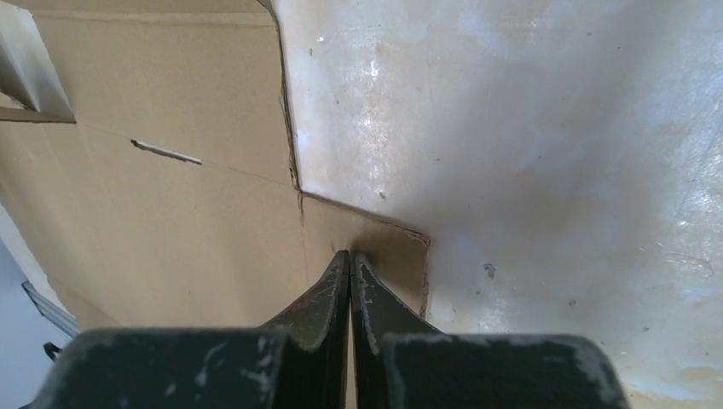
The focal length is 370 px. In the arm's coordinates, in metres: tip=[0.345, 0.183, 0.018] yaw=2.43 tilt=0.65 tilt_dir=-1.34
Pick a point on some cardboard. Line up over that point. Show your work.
Cardboard: at (179, 242)
Spot straight below the gripper: (358, 251)
Error right in the image ≈ -0.138 m
Error up in the image ≈ -0.047 m (as if seen from straight overhead; perspective puts the point's pixel above the landing spot)
Image right, in the arm's axes = (cos(yaw), sin(yaw)) = (cos(2.43), sin(2.43)) = (-0.757, 0.653)
Image up, in the arm's axes = (-sin(yaw), cos(yaw)) = (-0.653, -0.757)
Move = error right · image right + error up · image up = -0.138 · (-0.757, 0.653) + (-0.047) · (-0.653, -0.757) = (0.135, -0.055) m
New position = tip + move = (0.345, 0.183) + (0.135, -0.055) = (0.480, 0.128) m
Distance to move = √(0.135² + (-0.055)²) = 0.146 m
Lined up to begin with (within 0.02 m)? 0.146 ≥ 0.02, so no
